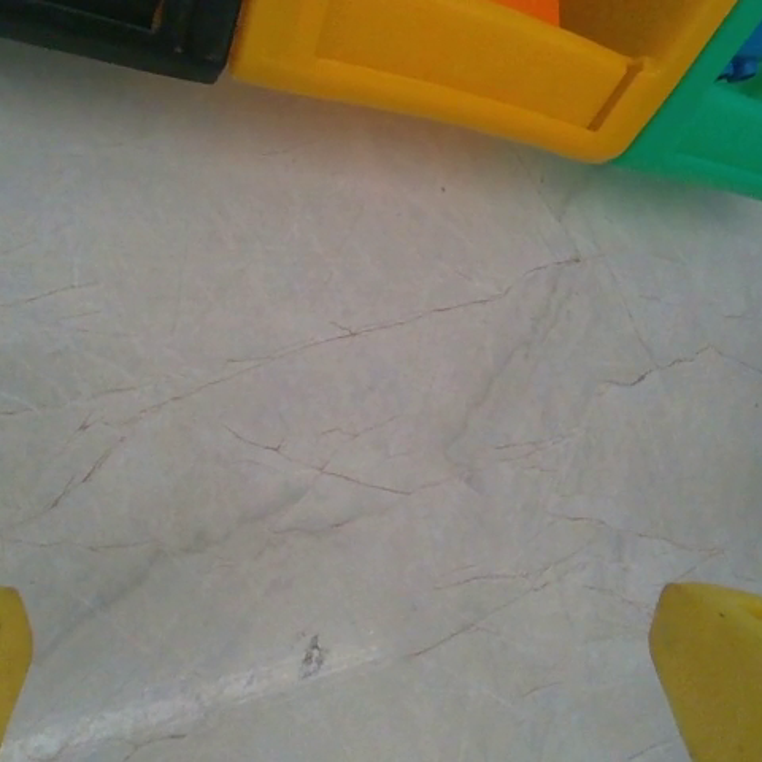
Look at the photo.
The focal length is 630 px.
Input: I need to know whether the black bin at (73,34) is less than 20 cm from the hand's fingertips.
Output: Yes.
